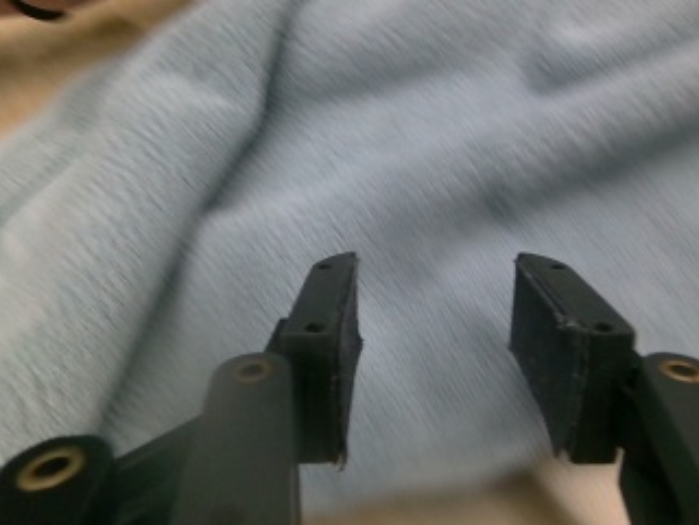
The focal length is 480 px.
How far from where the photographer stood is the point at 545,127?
15.9 cm

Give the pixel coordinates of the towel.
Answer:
[542, 165]

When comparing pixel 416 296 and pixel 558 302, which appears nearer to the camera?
pixel 558 302

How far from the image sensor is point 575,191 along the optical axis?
0.15m

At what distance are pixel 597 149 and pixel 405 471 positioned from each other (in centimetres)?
12.0

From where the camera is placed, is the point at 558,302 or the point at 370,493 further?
the point at 370,493

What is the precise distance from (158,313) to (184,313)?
10 mm

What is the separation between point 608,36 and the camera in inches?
6.84

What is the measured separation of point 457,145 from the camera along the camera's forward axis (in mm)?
165

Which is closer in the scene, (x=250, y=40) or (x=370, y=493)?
(x=370, y=493)

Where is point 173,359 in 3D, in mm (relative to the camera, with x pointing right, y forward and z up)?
(-57, 162, -32)

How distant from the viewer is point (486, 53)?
0.616 ft

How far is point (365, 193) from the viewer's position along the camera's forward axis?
0.538 feet

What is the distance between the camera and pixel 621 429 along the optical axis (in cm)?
6.7

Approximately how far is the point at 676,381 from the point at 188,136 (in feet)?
0.56

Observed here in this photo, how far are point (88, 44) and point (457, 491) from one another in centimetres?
31.4

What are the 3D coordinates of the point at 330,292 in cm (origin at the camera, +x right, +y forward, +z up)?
(-0.3, 8.7, -0.5)

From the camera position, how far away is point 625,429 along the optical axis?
6.6cm
